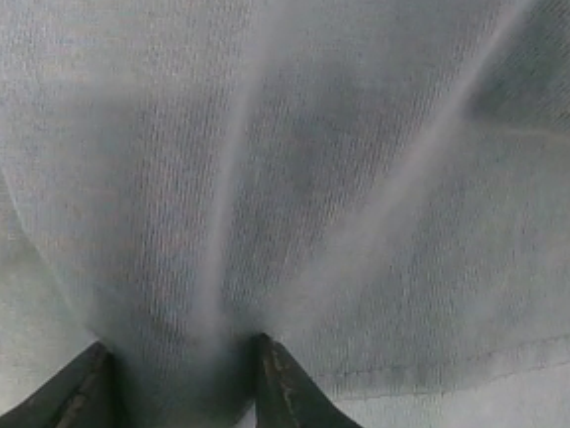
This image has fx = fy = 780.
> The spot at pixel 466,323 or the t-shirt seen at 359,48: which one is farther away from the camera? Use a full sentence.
Between the spot at pixel 466,323 and the t-shirt seen at 359,48, the more distant from the lens is the spot at pixel 466,323.
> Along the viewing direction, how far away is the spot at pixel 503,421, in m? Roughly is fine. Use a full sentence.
From where the picture was taken, the spot at pixel 503,421 is about 0.18 m away.
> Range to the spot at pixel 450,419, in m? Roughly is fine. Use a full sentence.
In this image, the depth of the spot at pixel 450,419 is roughly 0.18 m.
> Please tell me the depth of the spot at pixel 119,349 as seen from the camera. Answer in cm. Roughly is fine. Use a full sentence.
The spot at pixel 119,349 appears at a camera distance of 15 cm.
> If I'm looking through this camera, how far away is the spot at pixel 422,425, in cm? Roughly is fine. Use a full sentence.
In this image, the depth of the spot at pixel 422,425 is roughly 18 cm.
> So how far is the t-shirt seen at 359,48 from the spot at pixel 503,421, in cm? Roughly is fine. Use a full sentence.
Taking depth into account, the t-shirt seen at 359,48 and the spot at pixel 503,421 are 10 cm apart.
